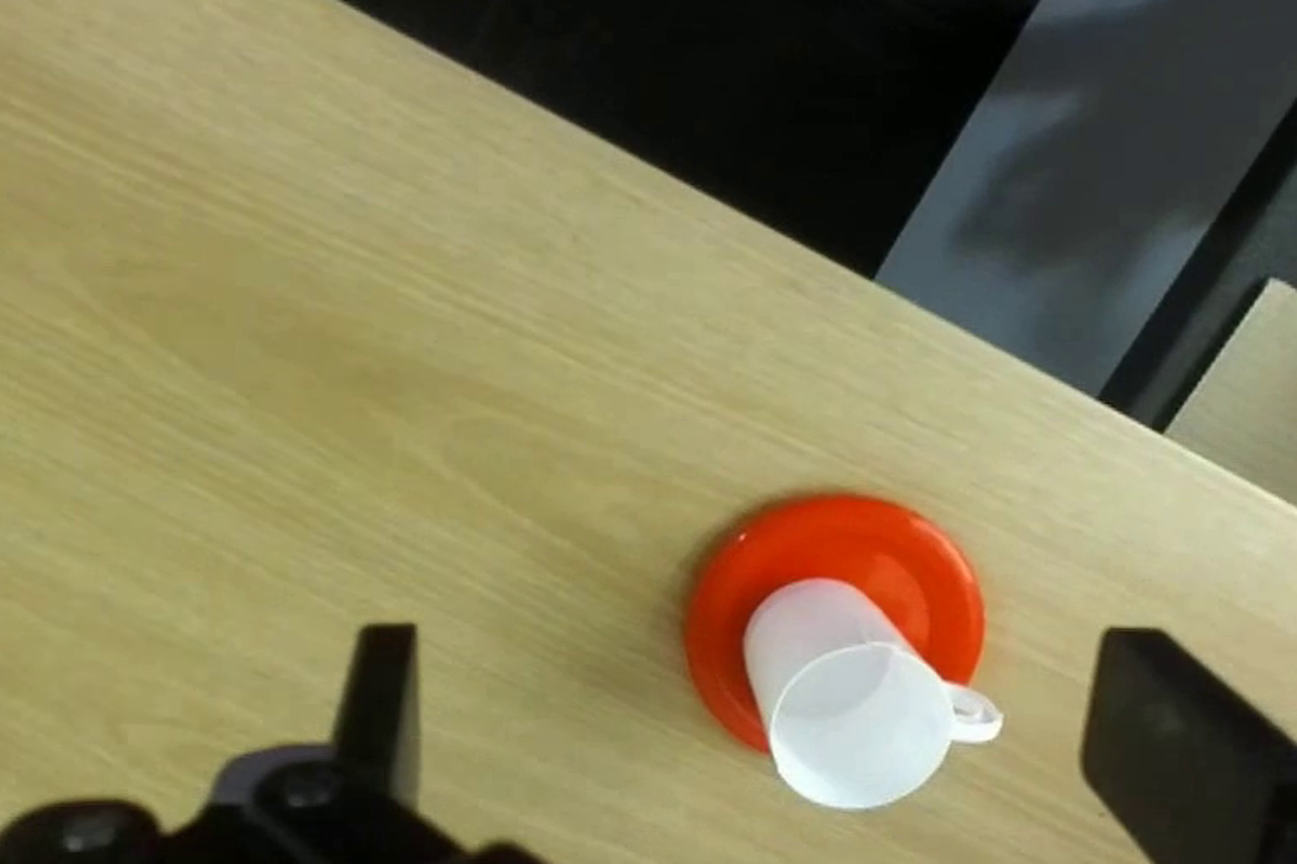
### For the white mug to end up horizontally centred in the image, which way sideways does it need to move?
Left.

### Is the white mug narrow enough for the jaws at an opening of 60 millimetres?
Nope.

